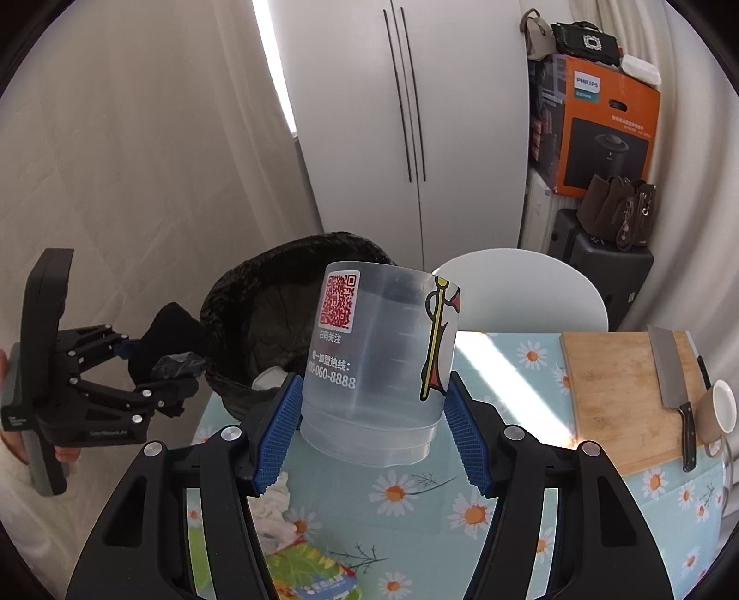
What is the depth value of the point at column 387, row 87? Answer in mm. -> approx. 866 millimetres
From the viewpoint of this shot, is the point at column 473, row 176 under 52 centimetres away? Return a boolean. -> false
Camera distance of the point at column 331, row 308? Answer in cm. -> approx. 10 centimetres
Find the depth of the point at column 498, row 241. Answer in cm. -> approx. 129 centimetres
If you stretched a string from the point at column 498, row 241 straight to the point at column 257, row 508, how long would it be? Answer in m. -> approx. 1.41 metres
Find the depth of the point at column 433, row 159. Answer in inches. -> approx. 42 inches
